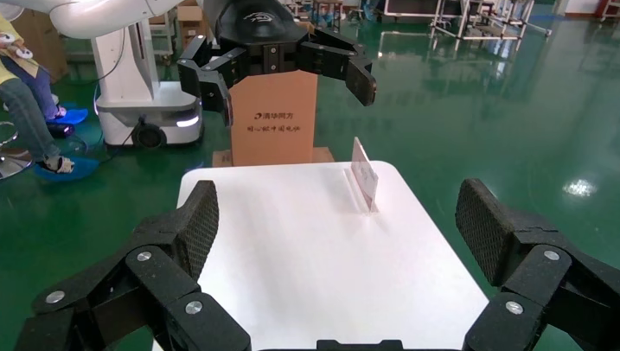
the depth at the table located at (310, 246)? around 763mm
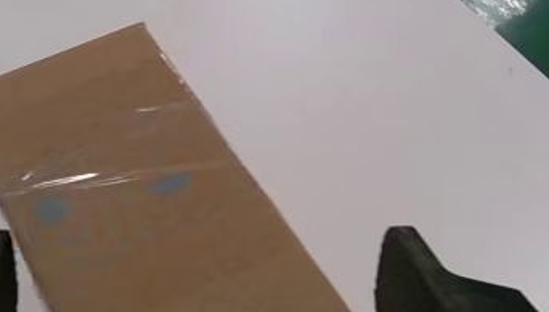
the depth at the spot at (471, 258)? around 412mm
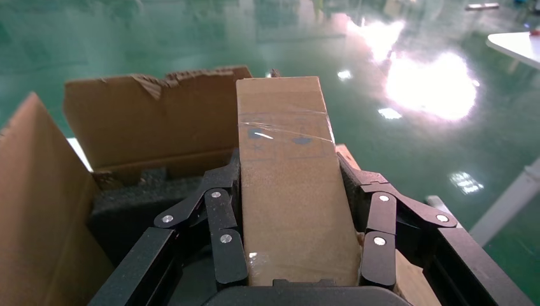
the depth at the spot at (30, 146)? around 297mm
